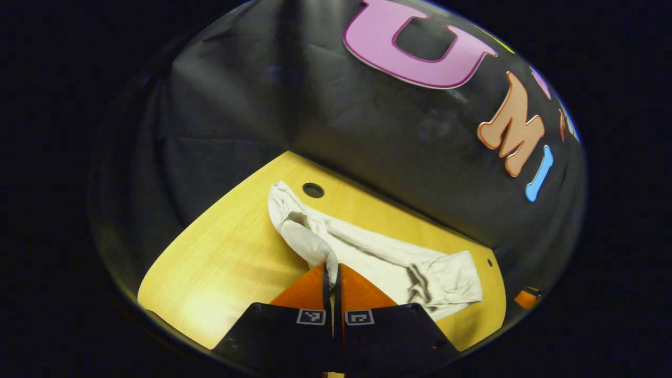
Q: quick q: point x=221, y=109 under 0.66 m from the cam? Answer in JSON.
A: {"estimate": true}
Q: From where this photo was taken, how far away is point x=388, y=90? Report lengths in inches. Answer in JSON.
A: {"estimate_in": 10.3}
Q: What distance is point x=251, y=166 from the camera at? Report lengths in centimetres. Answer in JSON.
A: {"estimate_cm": 42.7}
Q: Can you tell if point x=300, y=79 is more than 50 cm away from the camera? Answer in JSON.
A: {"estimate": false}
